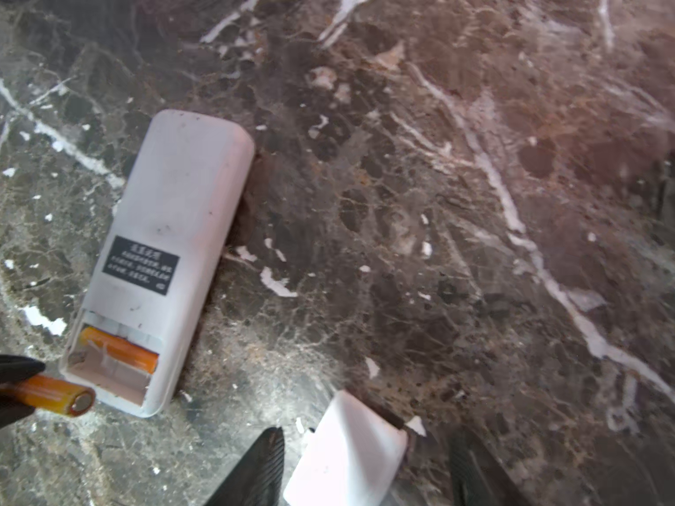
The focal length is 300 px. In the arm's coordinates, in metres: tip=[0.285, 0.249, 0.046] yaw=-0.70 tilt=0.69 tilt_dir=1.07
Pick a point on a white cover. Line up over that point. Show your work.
White cover: pixel (346, 473)
Spot straight below the gripper: (372, 421)
Gap right in the picture ~ -0.010 m
Gap up in the picture ~ -0.019 m
Picture right, in the arm's axes = (cos(yaw), sin(yaw)) = (cos(-0.70), sin(-0.70)) = (0.765, -0.644)
Picture up, in the arm's axes = (-sin(yaw), cos(yaw)) = (0.644, 0.765)
Move = gap right * picture right + gap up * picture up = -0.010 * (0.765, -0.644) + (-0.019) * (0.644, 0.765) = (-0.020, -0.008) m
Goal = tip + move = (0.285, 0.249) + (-0.020, -0.008) = (0.265, 0.241) m
Distance to move = sqrt((-0.020)**2 + (-0.008)**2) = 0.022 m
Lined up to begin with (within 0.02 m)? 0.022 >= 0.02, so no
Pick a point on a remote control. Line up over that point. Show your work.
Remote control: pixel (181, 192)
Spot straight below the gripper: (372, 421)
Gap right in the picture ~ -0.086 m
Gap up in the picture ~ 0.094 m
Picture right, in the arm's axes = (cos(yaw), sin(yaw)) = (cos(-0.70), sin(-0.70)) = (0.765, -0.644)
Picture up, in the arm's axes = (-sin(yaw), cos(yaw)) = (0.644, 0.765)
Move = gap right * picture right + gap up * picture up = -0.086 * (0.765, -0.644) + 0.094 * (0.644, 0.765) = (-0.005, 0.127) m
Goal = tip + move = (0.285, 0.249) + (-0.005, 0.127) = (0.280, 0.376) m
Distance to move = sqrt((-0.005)**2 + 0.127**2) = 0.127 m
Lined up to begin with (within 0.02 m)? 0.127 >= 0.02, so no
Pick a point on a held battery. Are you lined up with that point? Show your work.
Held battery: pixel (52, 394)
Spot straight below the gripper: (372, 421)
Gap right in the picture ~ -0.115 m
Gap up in the picture ~ 0.013 m
Picture right, in the arm's axes = (cos(yaw), sin(yaw)) = (cos(-0.70), sin(-0.70)) = (0.765, -0.644)
Picture up, in the arm's axes = (-sin(yaw), cos(yaw)) = (0.644, 0.765)
Move = gap right * picture right + gap up * picture up = -0.115 * (0.765, -0.644) + 0.013 * (0.644, 0.765) = (-0.080, 0.084) m
Goal = tip + move = (0.285, 0.249) + (-0.080, 0.084) = (0.205, 0.333) m
Distance to move = sqrt((-0.080)**2 + 0.084**2) = 0.116 m
Lined up (within 0.02 m)? 0.116 >= 0.02, so no
